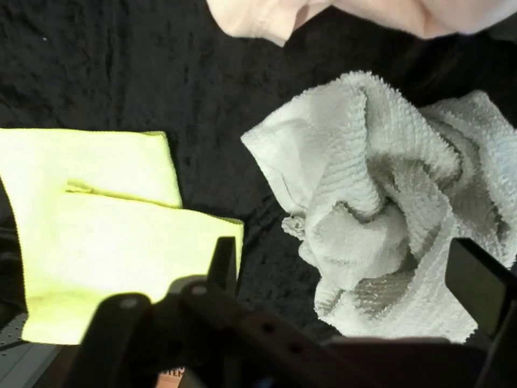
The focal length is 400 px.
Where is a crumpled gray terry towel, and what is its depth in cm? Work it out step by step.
Location: (379, 215)
Edges: (353, 72), (467, 338)
Apparent size = √((467 − 353)² + (338 − 72)²) = 289 px
Actual size ≈ 15.8 cm
Depth = focal length × actual size / apparent size = 400 × 15.8 / 289 = 21.9 cm
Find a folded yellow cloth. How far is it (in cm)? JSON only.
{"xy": [94, 242], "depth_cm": 34.0}
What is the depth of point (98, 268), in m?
0.351
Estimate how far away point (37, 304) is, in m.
0.355
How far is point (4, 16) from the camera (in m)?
0.286
